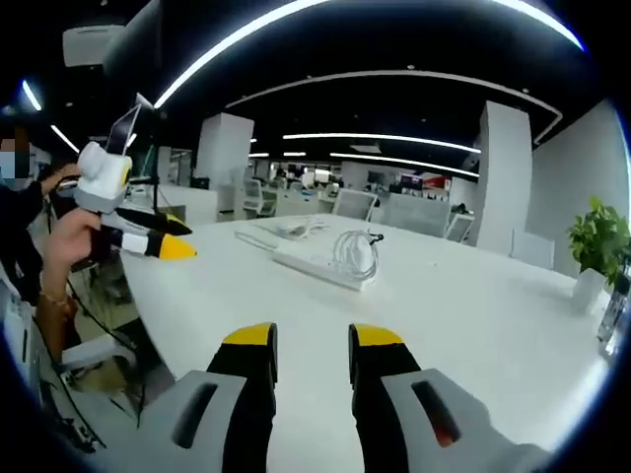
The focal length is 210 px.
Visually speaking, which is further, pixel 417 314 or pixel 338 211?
pixel 338 211

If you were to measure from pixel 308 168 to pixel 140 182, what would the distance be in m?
4.105

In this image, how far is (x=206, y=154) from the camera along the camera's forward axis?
416.4 centimetres

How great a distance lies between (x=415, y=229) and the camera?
46.10 inches

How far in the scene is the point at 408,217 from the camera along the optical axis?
120.8 cm

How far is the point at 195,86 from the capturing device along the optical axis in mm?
2673

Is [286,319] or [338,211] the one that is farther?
[338,211]

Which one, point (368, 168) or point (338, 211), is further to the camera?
point (368, 168)

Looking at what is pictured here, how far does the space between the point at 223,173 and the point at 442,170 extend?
4.955 metres

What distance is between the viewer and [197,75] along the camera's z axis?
2.332m

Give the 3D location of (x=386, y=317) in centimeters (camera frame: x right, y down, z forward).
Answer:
(10.2, 11.7, 26.8)

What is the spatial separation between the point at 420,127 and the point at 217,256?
447.3cm

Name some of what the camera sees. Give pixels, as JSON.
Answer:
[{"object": "cable coil", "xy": [353, 253]}]

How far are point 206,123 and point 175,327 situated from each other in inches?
218.53

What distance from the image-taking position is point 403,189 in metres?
4.358

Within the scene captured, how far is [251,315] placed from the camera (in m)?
0.237

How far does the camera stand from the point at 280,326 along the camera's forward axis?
0.226m

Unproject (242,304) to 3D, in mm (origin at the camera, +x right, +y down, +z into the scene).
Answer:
(-97, 92, 255)
